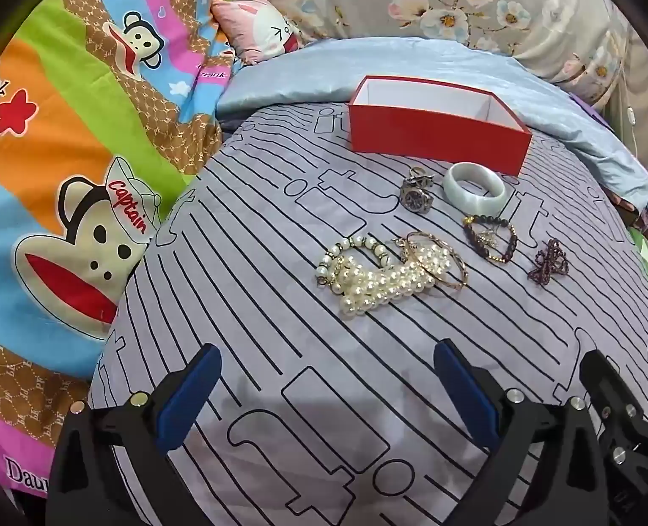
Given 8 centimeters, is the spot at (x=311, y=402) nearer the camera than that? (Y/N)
N
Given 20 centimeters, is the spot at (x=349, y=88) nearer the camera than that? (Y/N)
N
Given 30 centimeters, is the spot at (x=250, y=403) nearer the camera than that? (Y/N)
Y
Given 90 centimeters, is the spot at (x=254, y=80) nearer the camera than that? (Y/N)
Y
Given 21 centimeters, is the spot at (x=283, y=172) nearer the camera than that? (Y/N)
N
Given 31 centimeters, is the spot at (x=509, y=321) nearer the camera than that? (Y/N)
Y
